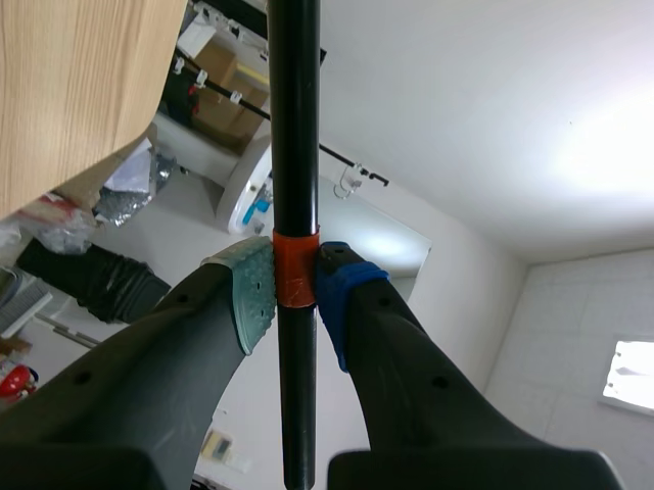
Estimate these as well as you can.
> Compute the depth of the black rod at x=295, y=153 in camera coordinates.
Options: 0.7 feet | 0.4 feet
0.4 feet
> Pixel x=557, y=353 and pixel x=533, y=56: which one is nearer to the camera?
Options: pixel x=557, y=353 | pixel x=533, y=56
pixel x=533, y=56
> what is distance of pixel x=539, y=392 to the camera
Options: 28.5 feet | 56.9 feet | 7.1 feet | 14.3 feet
7.1 feet
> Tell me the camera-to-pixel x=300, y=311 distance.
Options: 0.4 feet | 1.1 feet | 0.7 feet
0.4 feet
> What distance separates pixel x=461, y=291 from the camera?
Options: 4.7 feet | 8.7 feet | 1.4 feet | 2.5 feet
8.7 feet
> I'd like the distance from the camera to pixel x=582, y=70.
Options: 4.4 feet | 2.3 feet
4.4 feet
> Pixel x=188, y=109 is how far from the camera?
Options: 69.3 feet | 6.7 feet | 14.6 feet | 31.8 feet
6.7 feet
